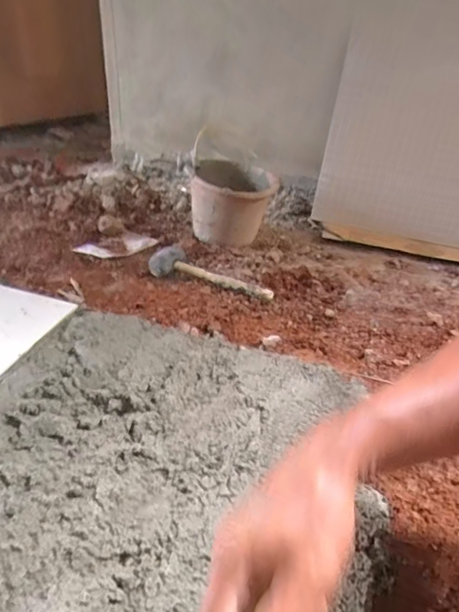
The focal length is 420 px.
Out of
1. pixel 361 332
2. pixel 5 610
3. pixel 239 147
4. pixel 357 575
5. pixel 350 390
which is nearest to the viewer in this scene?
pixel 5 610

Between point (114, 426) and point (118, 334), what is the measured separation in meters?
0.22

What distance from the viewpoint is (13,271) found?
99.8cm

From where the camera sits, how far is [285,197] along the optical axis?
1.56 m

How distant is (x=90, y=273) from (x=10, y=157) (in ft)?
3.72

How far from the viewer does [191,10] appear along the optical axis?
1.31m

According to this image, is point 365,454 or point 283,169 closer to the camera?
point 365,454

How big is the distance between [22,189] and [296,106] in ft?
3.27

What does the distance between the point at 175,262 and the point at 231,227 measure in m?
0.24

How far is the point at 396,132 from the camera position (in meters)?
1.40

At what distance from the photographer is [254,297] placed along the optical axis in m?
0.96

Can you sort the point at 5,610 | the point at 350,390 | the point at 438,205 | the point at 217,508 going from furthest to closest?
the point at 438,205 > the point at 350,390 > the point at 217,508 > the point at 5,610

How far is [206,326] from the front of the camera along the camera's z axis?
0.87 metres

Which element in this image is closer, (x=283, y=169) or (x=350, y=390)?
(x=350, y=390)

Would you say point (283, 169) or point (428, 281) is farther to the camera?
point (283, 169)

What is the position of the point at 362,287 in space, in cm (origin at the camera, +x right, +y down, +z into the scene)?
(33.9, -4.8, 106.7)

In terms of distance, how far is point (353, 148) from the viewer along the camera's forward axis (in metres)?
1.31

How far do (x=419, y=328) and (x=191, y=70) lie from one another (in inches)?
45.25

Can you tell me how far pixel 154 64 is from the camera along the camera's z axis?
147.9 centimetres

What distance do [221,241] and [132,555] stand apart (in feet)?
2.82

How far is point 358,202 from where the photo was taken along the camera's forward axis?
1.32 m

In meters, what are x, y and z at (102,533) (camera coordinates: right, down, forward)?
(-0.151, 0.269, 0.497)

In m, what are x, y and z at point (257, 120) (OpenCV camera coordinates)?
(0.105, -0.706, 1.594)
